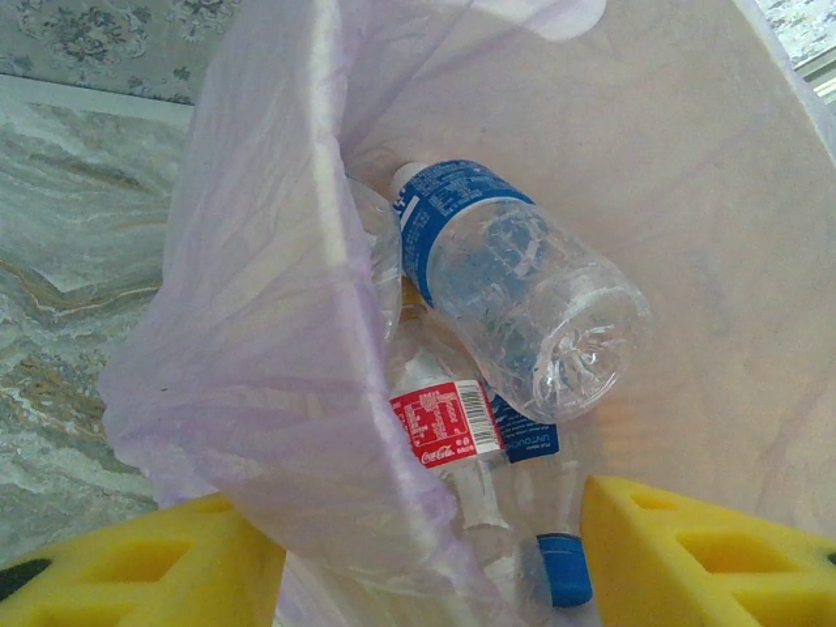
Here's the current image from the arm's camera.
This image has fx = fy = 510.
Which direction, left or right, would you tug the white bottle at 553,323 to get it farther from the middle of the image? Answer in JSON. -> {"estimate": "right"}
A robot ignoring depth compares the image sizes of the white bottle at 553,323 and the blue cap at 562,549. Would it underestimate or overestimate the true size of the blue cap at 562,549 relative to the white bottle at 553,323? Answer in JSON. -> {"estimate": "underestimate"}
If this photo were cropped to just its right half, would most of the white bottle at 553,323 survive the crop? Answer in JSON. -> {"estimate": "yes"}
